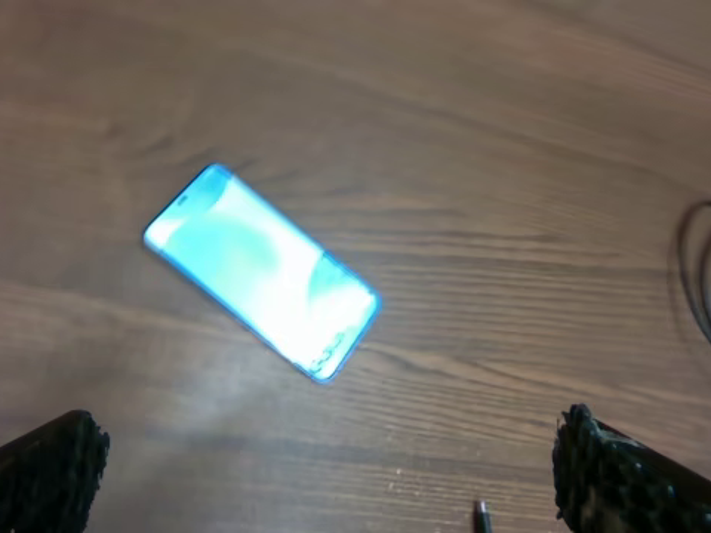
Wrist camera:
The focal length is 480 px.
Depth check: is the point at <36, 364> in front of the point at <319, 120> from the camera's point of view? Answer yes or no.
yes

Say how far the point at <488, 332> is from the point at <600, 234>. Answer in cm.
16.0 centimetres

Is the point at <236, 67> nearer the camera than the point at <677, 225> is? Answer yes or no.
yes

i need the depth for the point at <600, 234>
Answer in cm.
44.9 centimetres

